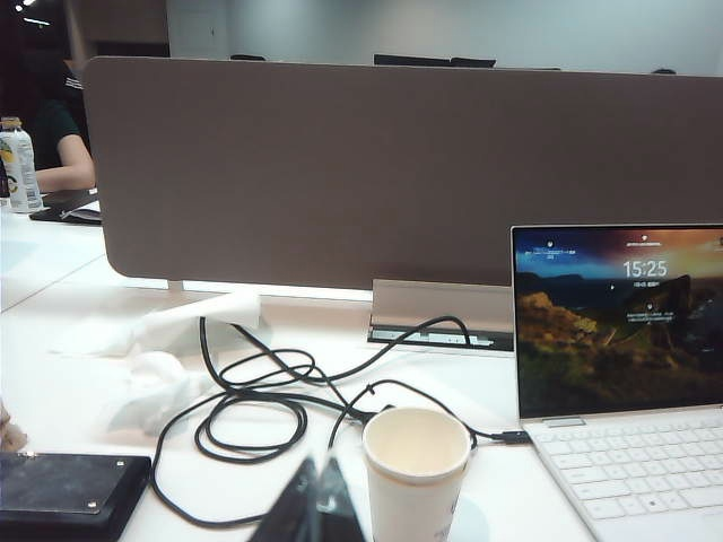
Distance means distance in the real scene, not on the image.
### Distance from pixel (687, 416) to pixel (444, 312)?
0.32 m

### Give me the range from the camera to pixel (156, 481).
0.43 m

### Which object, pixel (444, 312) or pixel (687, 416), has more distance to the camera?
pixel (444, 312)

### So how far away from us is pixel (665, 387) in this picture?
0.54 m

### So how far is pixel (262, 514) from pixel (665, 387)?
0.42 m

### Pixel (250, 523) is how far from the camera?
0.40 m

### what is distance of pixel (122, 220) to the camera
0.78 m

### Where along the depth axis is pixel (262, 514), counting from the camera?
0.40 m

